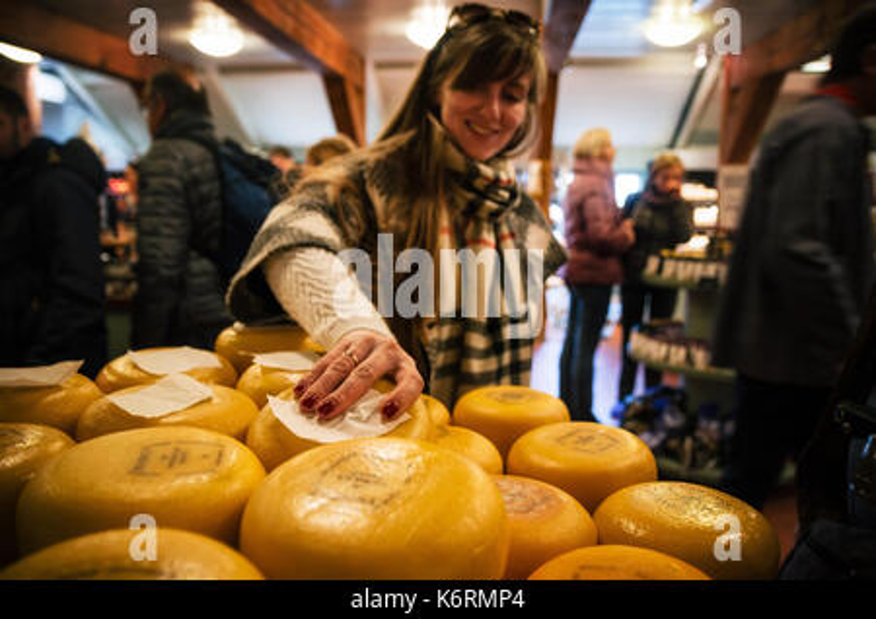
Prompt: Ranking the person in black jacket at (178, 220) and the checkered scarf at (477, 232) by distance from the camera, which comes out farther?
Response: The person in black jacket.

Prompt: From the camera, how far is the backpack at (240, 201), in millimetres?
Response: 1944 millimetres.

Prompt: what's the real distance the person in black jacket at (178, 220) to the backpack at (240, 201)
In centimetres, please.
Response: 20.2 centimetres.

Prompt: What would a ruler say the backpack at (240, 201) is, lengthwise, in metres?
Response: 0.450 metres.

